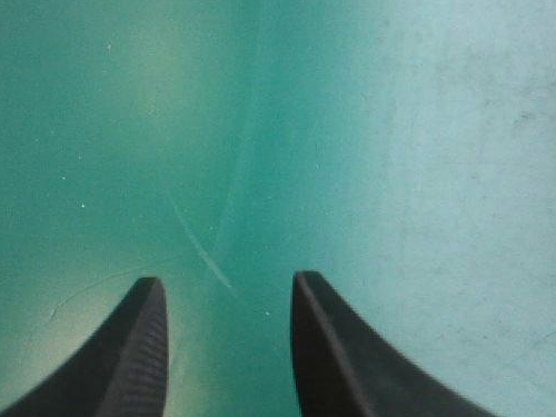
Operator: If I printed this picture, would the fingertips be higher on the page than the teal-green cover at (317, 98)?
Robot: No.
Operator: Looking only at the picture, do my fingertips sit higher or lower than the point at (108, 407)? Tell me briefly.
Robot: In the picture, the fingertips appear higher than the point at (108, 407).
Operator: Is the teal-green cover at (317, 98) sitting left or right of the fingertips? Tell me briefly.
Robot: From the hand's current position, the teal-green cover at (317, 98) is to the right.
